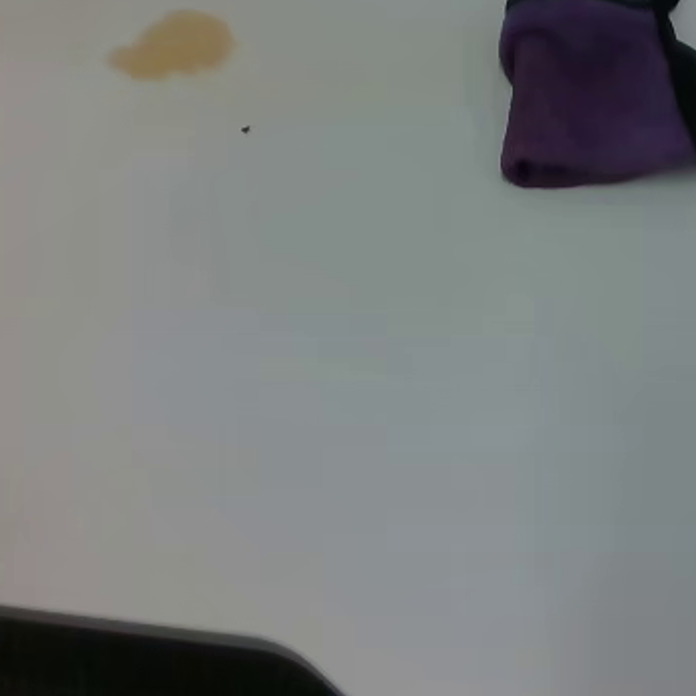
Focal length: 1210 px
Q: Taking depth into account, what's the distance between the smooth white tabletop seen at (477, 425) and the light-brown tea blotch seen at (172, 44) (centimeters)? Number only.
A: 26.8
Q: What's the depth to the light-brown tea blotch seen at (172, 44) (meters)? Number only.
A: 0.630
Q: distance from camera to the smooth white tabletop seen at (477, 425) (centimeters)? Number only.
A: 51.9
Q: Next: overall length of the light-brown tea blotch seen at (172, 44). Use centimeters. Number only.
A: 6.1
